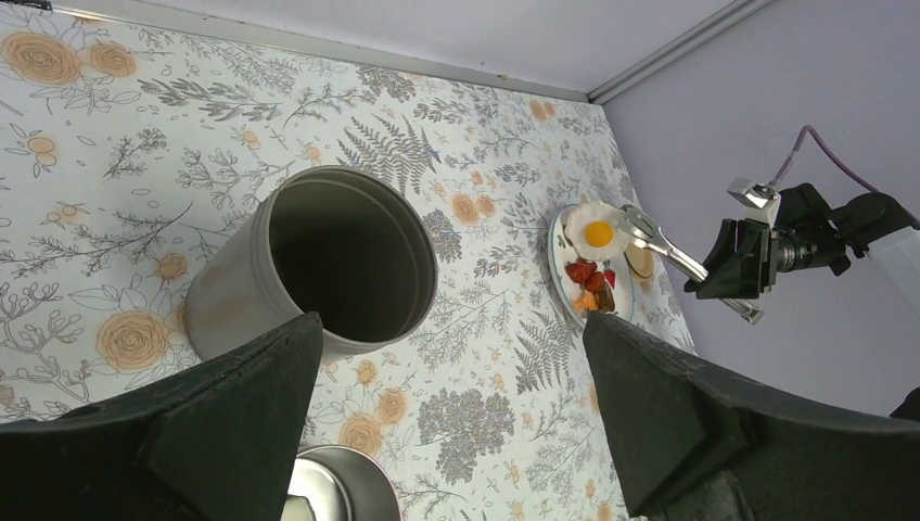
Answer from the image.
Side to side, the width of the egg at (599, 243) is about 74 mm.
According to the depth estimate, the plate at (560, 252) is 652 mm from the camera.
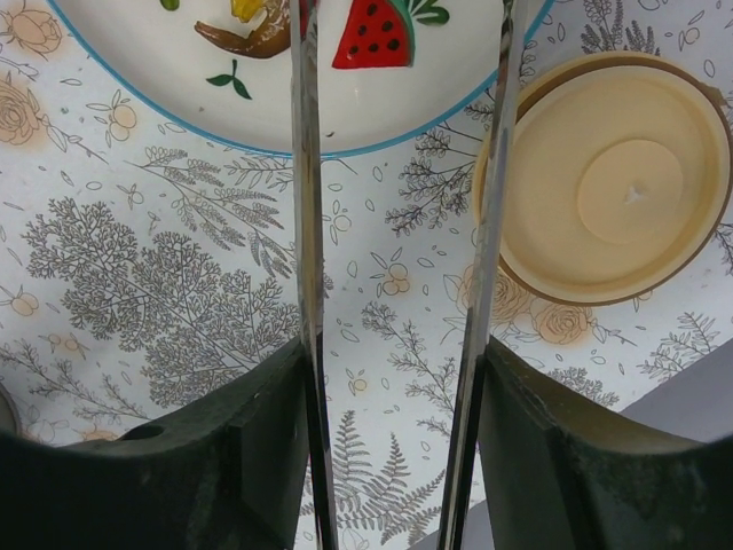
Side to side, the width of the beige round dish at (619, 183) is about 97 mm.
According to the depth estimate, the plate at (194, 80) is 200 mm from the camera.
